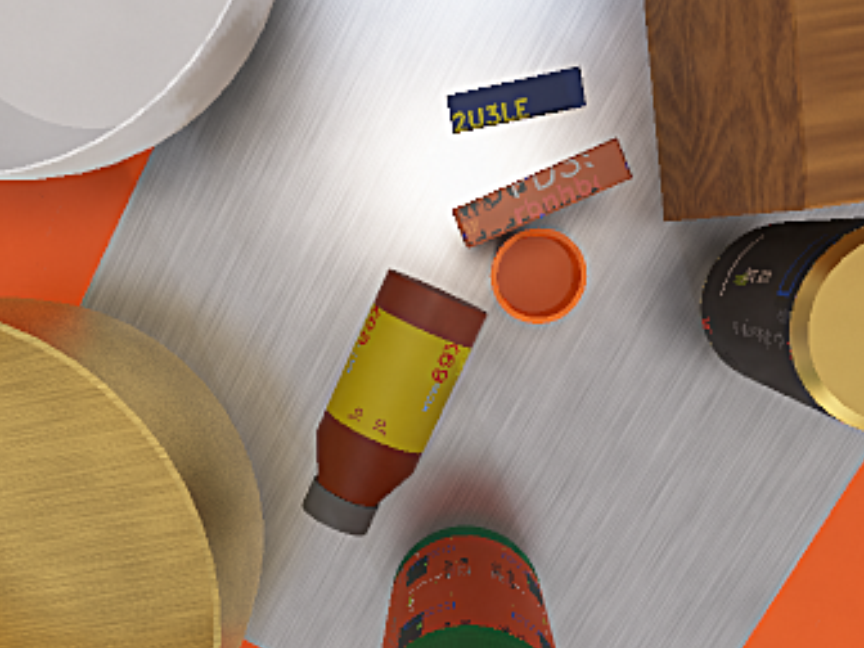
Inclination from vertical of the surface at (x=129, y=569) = 90 deg
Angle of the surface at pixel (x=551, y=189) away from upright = 90 deg
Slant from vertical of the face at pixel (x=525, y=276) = 90 deg
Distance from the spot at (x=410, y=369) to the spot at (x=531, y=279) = 2.8 inches
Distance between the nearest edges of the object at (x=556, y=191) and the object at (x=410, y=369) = 0.8 inches
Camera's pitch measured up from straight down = 5 deg
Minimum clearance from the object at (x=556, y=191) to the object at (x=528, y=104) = 0.8 inches
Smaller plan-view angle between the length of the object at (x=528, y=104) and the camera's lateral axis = 11 deg
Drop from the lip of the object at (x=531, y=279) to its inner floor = 0.9 inches
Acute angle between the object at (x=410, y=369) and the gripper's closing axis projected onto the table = 67 deg
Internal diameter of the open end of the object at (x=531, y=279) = 1.3 inches
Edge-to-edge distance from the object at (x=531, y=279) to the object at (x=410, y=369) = 0.2 inches
